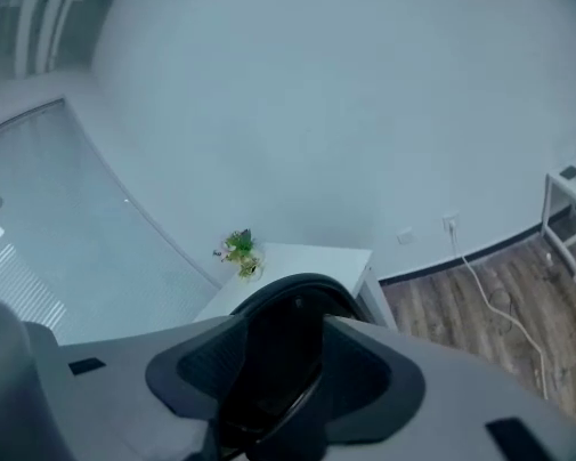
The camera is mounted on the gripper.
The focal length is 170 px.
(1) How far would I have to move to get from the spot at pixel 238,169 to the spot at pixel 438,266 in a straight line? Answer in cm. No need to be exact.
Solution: about 130 centimeters
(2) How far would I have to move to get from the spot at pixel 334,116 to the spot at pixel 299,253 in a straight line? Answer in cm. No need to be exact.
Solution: about 55 centimeters
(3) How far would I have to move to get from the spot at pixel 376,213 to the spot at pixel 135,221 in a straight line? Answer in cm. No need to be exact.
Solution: about 133 centimeters
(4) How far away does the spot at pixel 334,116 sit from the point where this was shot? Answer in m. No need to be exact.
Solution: about 0.60 meters
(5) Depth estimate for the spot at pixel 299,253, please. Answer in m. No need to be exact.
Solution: about 0.62 meters
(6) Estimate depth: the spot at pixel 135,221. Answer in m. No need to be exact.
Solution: about 0.80 meters
